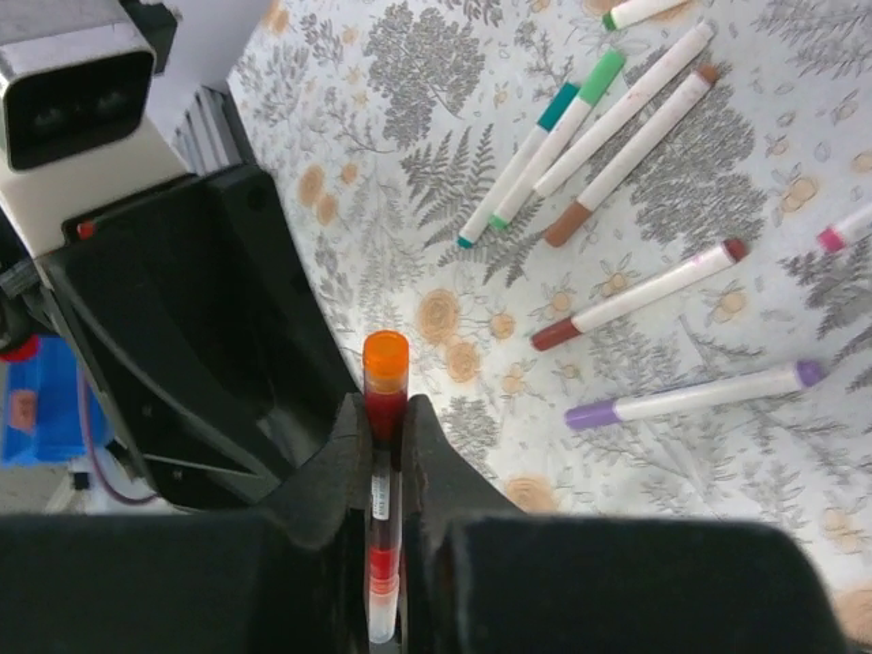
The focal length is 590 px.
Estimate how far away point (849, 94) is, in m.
0.267
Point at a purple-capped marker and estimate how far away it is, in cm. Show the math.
Position in the image: (797, 375)
Edge pixels: (567, 423), (824, 370)
Span in the image = √((824 − 567)² + (423 − 370)²) = 262 px
True span ≈ 12.4 cm
Depth = focal length × true span / span in the image = 590 × 12.4 / 262 = 27.9 cm
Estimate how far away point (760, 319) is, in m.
0.281
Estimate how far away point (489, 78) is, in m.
0.420
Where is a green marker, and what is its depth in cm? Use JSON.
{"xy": [609, 64], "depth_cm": 34.6}
